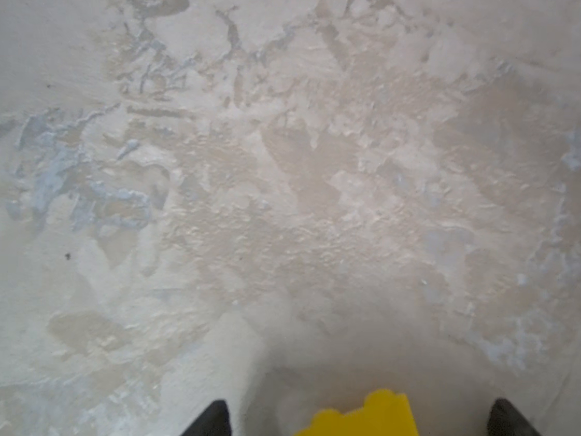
- Estimate the camera's range to the point at x=385, y=411. A rough figure will do.
- 8 cm.
- Estimate the camera's range to the point at x=312, y=279. A rough figure will do.
- 11 cm.
- Estimate the camera's range to the point at x=512, y=4. A rough figure will do.
- 12 cm.
- Estimate the camera's range to the point at x=248, y=387. A rough figure will do.
- 11 cm.
- Estimate the camera's range to the point at x=306, y=18. A rough figure will do.
- 14 cm.
- Estimate the camera's range to the point at x=231, y=266. A rough figure will do.
- 12 cm.
- Distance from the point at x=231, y=266 to the point at x=312, y=279? A rough figure will do.
- 3 cm.
